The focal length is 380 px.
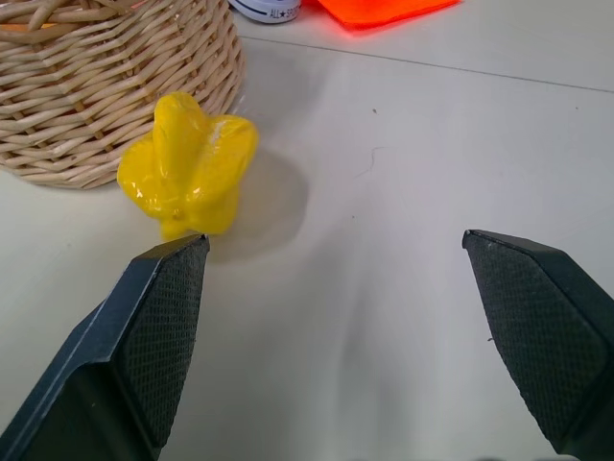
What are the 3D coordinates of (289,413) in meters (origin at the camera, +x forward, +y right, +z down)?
(0.149, -0.005, 0.072)

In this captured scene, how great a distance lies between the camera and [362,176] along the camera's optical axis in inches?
9.02

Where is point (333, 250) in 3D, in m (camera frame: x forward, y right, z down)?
(0.198, 0.016, 0.010)

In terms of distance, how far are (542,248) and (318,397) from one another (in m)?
0.11

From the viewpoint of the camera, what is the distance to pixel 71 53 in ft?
0.57

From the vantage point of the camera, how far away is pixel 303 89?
289mm

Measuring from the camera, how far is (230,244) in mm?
202

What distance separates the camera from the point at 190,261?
8.8 cm

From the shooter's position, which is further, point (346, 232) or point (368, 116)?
point (368, 116)

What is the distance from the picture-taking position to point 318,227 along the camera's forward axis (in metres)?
0.21

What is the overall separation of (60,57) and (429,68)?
257mm

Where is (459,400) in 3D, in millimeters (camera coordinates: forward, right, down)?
(146, 61, 66)

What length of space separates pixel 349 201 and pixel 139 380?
170 millimetres

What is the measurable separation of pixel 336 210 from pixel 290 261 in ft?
0.14

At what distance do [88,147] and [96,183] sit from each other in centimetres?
2.4

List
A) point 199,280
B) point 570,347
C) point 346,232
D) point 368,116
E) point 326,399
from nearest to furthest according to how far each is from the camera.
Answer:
point 570,347
point 199,280
point 326,399
point 346,232
point 368,116

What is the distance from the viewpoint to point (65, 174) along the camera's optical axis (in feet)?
0.69

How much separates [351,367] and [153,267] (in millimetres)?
113

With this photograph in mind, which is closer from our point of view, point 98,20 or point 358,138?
point 98,20

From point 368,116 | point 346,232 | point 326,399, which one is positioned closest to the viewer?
point 326,399

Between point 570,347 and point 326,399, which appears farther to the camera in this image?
point 326,399

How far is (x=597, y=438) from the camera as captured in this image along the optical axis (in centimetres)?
6.1

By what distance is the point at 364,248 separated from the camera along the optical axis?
0.20 metres
